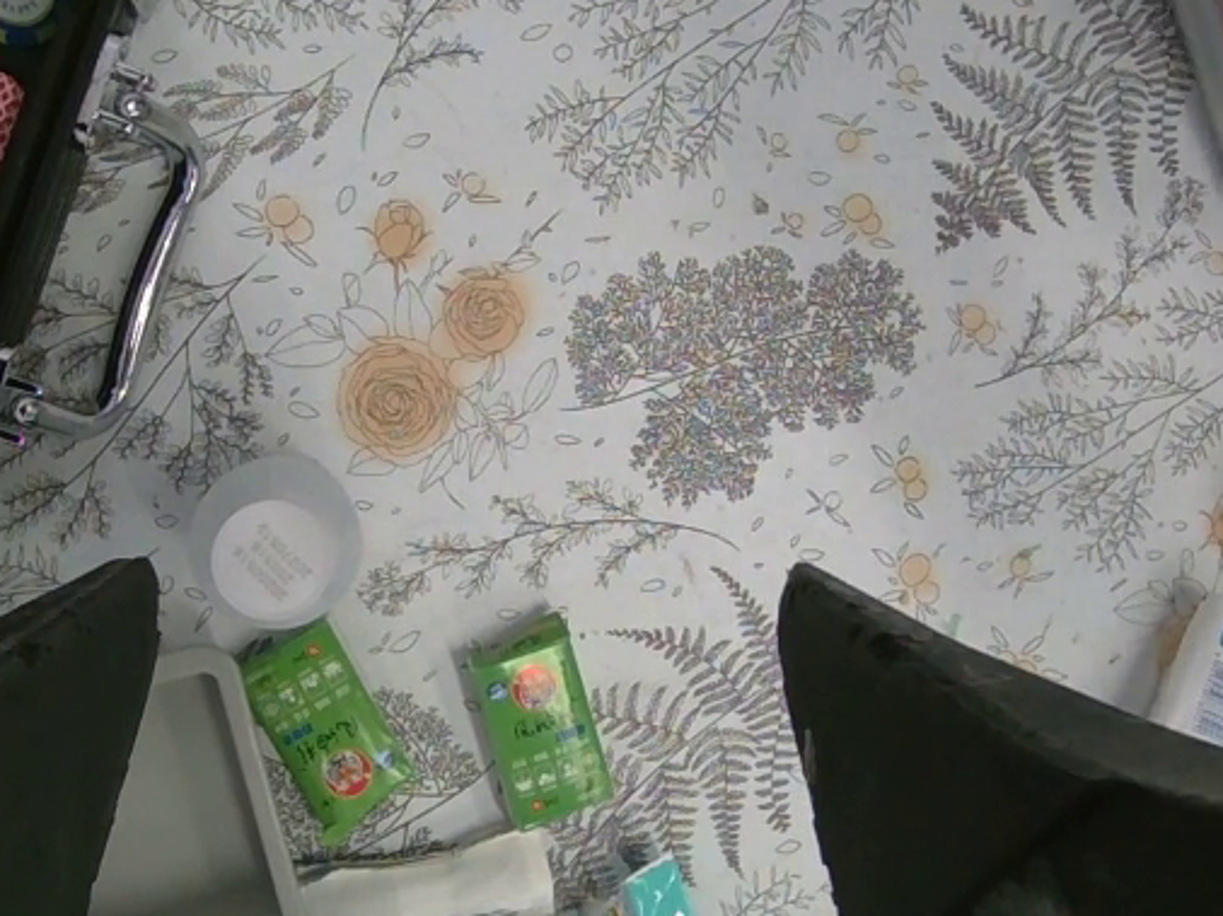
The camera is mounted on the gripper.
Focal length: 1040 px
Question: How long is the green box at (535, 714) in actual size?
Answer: It comes to about 6.1 cm.

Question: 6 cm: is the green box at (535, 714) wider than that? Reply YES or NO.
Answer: NO

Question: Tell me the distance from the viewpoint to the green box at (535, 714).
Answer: About 34.0 cm from the camera.

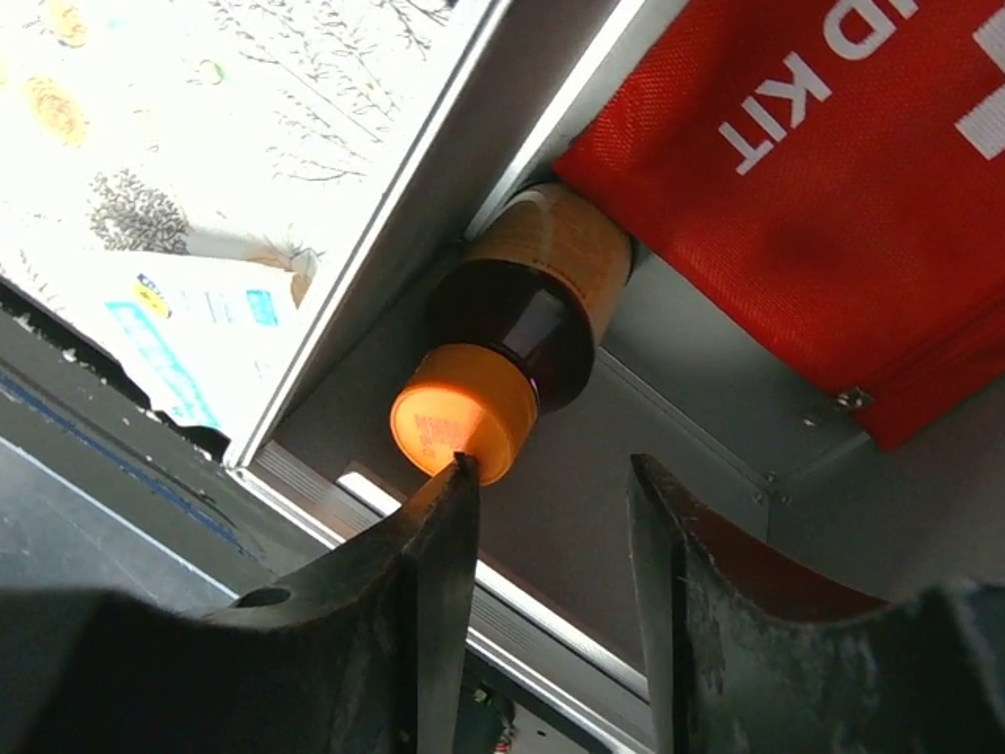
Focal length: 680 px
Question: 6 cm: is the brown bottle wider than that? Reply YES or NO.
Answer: NO

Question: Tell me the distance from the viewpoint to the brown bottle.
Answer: About 16.3 cm from the camera.

